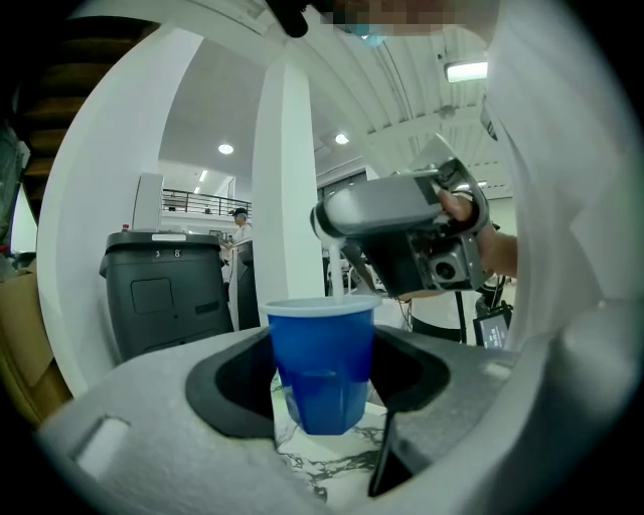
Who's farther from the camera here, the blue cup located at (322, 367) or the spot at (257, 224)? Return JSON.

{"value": "spot at (257, 224)"}

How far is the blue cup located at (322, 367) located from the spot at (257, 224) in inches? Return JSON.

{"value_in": 25.5}

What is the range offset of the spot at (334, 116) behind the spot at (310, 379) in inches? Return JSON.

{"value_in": 46.3}

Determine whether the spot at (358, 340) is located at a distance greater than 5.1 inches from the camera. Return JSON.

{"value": false}

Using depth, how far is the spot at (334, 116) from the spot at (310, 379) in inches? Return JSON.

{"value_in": 75.5}

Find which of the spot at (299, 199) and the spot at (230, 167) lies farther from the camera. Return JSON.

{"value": "spot at (230, 167)"}

